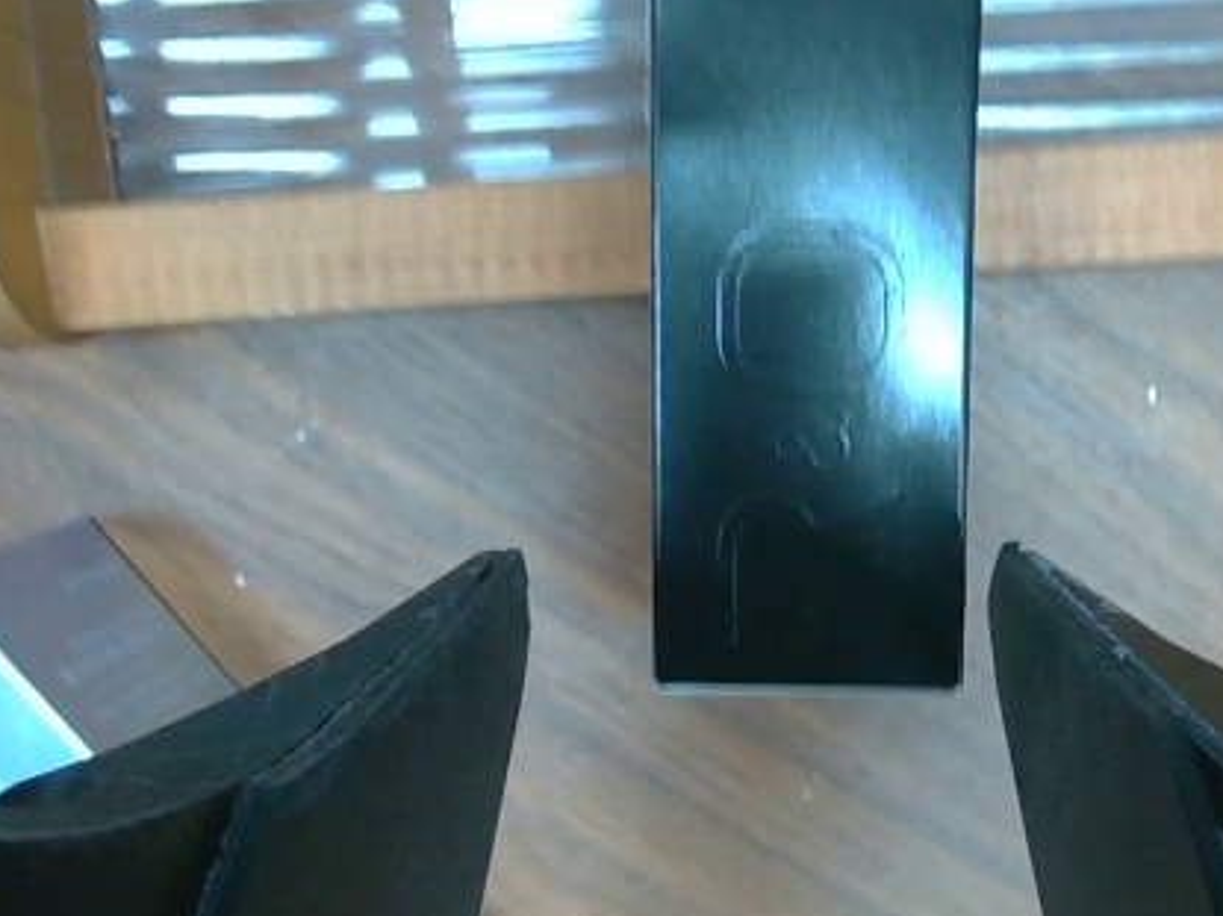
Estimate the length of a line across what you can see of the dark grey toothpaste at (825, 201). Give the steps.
Physical span ≈ 3.9 cm
Endpoints: (652, 201), (973, 201)
Span in the image = 973 − 652 = 321 px
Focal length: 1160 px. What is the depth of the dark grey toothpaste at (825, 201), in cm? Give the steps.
Depth = focal length × physical span ÷ span in the image = 1160 × 3.9 ÷ 321 = 14.1 cm
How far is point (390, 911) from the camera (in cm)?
9.8
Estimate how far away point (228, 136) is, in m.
0.205
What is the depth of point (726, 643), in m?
0.143
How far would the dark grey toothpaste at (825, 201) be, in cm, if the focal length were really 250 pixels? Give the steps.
Depth = focal length × physical span ÷ span in the image = 250 × 3.9 ÷ 321 = 3.0 cm
